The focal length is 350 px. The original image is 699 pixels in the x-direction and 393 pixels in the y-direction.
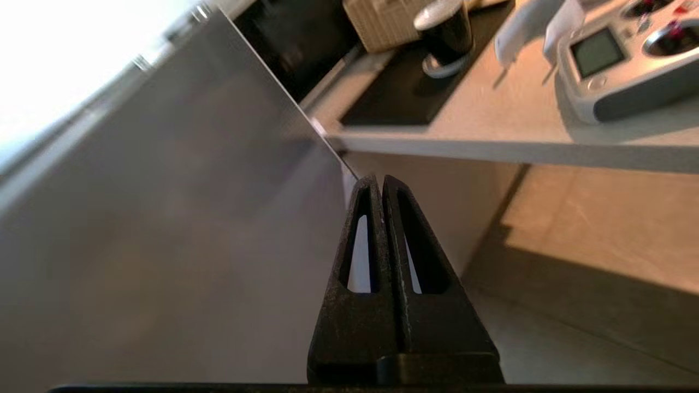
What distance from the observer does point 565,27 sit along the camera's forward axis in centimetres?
45.5

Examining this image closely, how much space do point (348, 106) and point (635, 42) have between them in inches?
21.68

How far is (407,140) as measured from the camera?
594mm

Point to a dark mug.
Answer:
(445, 30)

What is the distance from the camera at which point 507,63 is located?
1.835ft

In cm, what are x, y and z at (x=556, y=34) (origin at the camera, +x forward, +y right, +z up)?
(45.6, 27.6, 21.2)

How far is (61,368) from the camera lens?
49.3 centimetres

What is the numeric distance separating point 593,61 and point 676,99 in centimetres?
8.6

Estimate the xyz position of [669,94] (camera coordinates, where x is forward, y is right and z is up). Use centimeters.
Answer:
(33.5, 31.4, 9.8)

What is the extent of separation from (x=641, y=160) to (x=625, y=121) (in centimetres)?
4.7

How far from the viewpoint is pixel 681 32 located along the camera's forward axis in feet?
1.076

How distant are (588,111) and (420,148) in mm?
254

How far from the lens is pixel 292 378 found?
0.716 m

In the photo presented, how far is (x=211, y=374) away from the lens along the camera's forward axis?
62.6 cm

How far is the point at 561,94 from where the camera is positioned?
1.490ft
